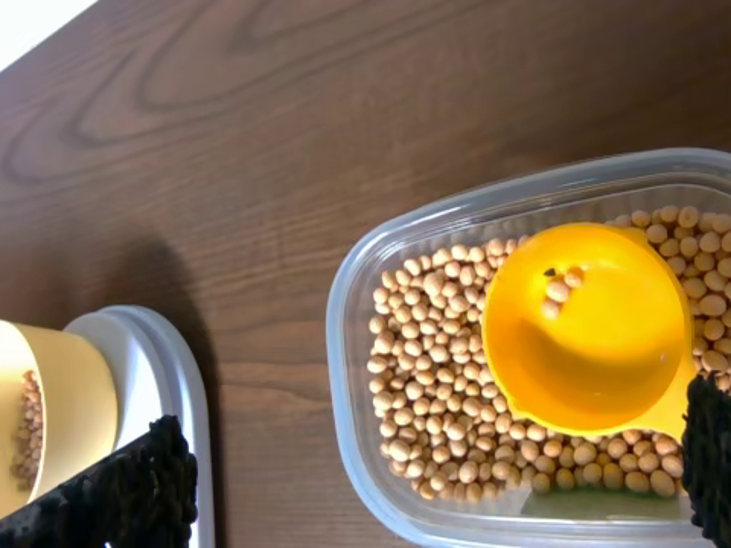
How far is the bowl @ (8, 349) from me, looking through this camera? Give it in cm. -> 29.5
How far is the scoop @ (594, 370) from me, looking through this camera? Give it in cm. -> 17.1
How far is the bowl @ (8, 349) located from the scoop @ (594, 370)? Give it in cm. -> 33.3
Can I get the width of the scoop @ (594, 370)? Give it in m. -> 0.064
